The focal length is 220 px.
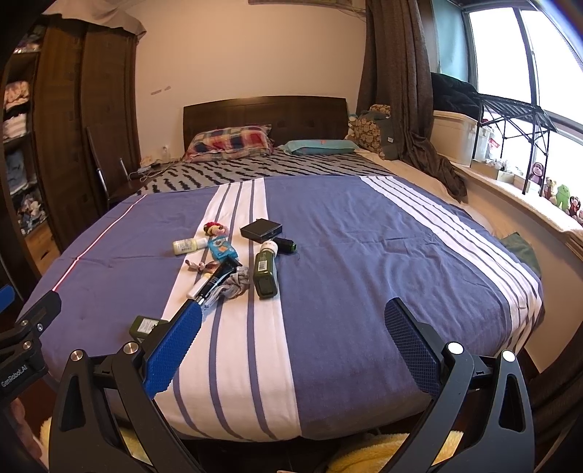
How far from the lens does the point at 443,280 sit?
36.8 cm

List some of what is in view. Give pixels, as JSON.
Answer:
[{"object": "window sill", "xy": [528, 197]}]

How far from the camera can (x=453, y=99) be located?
947mm

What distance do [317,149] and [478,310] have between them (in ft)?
4.852

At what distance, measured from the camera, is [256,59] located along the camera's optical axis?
1.509 meters

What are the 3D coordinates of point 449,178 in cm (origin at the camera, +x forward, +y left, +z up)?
(97.6, -86.9, 34.1)

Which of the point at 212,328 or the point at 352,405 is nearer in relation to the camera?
the point at 352,405

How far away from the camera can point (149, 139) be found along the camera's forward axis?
172.7cm

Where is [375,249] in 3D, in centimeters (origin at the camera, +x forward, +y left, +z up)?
(47.3, -18.5, -2.1)

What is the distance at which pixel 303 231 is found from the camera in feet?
1.782

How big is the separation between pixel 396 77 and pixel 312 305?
1669 mm

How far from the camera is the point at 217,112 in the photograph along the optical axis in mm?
1664

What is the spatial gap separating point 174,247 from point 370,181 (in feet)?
2.845

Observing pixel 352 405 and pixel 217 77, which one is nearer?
pixel 352 405

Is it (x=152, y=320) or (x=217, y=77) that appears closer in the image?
(x=152, y=320)

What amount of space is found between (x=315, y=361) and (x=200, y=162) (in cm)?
158.8

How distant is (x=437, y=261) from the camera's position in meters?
0.424

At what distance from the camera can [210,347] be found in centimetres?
26.6
